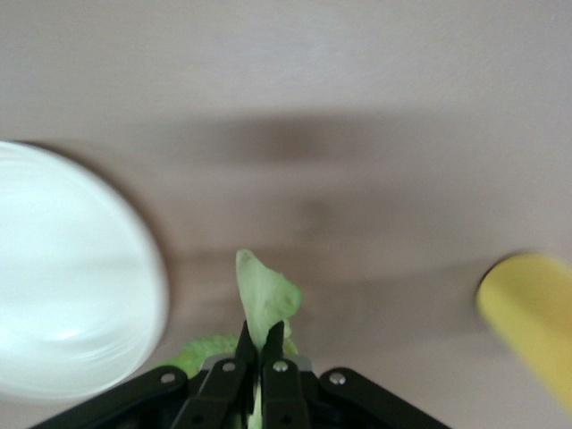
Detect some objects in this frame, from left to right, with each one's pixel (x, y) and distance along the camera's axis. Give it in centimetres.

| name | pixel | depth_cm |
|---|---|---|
| white bowl | [84, 293] | 25.9 |
| yellow cylinder | [525, 298] | 21.4 |

